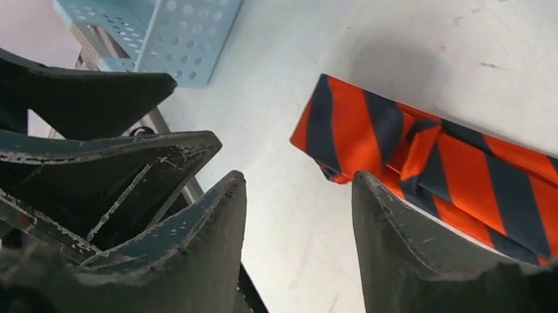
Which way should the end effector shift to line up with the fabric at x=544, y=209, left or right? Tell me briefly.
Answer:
Right, as far as I can tell.
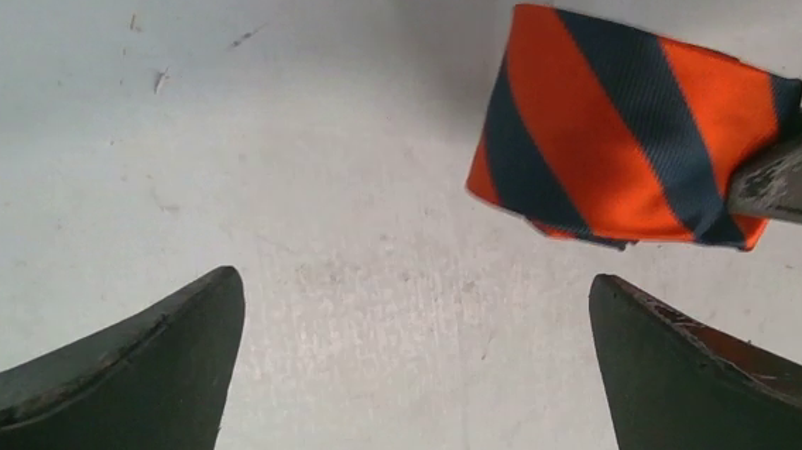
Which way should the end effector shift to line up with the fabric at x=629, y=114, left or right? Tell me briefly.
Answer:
Right, as far as I can tell.
